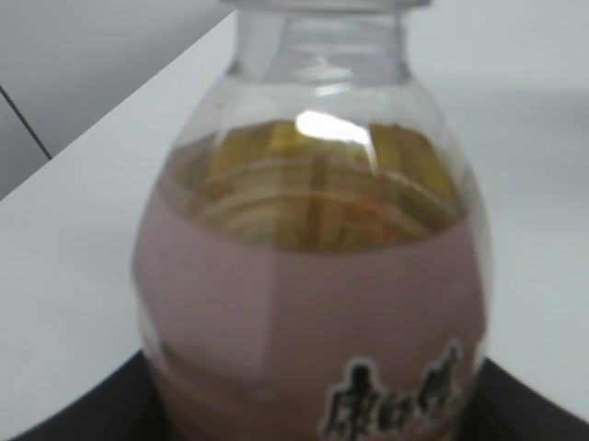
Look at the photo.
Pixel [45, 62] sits 0.50 m from the camera.
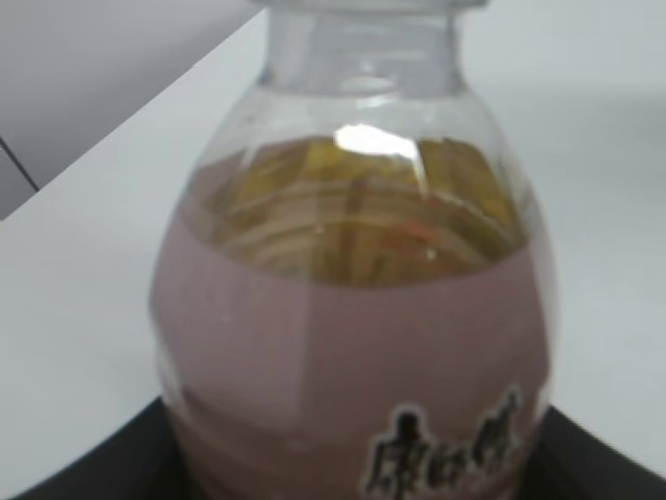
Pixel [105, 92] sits 0.57 m from the camera.
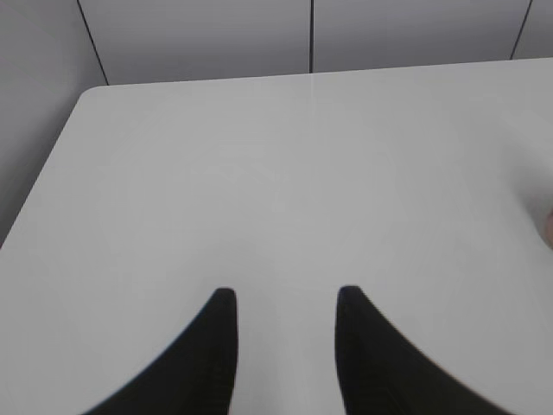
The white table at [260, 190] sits 0.51 m from the camera.
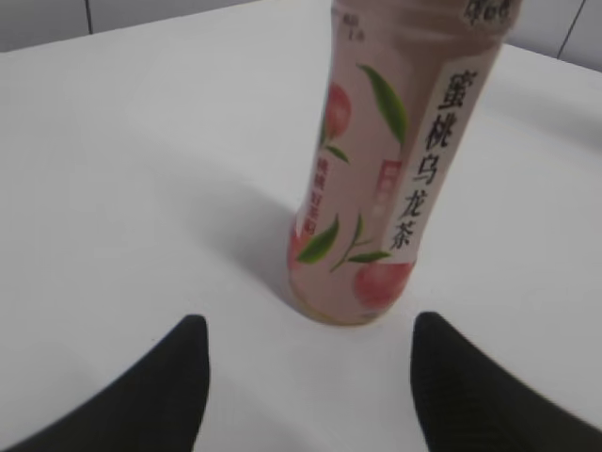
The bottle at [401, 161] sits 0.17 m from the camera.
